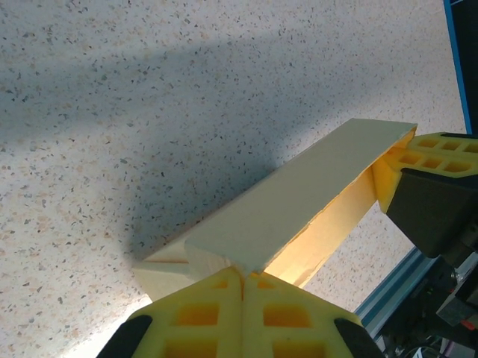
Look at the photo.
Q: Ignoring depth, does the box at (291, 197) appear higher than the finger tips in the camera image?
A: Yes
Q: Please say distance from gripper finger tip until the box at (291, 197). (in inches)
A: Approx. 2.0 inches
